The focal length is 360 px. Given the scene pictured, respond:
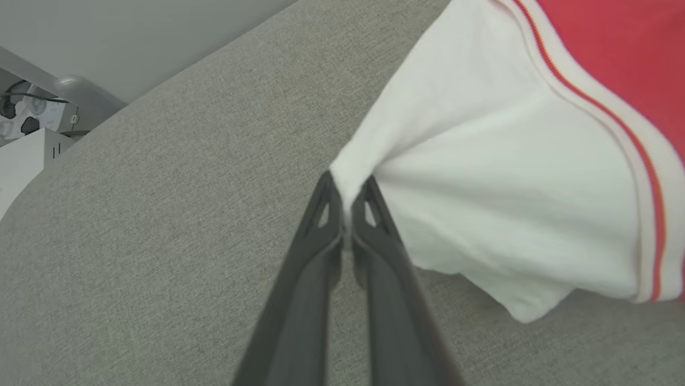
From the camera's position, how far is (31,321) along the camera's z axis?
256mm

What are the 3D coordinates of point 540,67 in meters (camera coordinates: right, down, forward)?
(0.080, -0.050, 0.142)

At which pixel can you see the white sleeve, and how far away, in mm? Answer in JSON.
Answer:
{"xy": [495, 169], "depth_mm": 124}

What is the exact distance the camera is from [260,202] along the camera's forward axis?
0.740 feet

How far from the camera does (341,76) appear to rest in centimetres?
23.6

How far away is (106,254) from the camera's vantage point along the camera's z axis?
0.25 metres

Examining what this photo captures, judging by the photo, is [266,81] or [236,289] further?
[266,81]

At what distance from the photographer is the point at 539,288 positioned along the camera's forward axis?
0.490 ft

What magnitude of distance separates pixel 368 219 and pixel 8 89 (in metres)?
1.07

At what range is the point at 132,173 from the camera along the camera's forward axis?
0.26 m

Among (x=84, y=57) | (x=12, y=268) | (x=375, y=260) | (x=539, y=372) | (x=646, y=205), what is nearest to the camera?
(x=375, y=260)

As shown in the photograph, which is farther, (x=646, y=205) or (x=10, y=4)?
(x=10, y=4)

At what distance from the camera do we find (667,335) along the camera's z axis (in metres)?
0.17

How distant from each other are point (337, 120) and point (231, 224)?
94 millimetres

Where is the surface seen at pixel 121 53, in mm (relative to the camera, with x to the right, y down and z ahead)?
(-307, -193, 469)

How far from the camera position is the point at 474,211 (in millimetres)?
127

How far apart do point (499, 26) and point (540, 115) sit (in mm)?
42

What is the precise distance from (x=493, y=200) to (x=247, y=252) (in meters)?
0.15
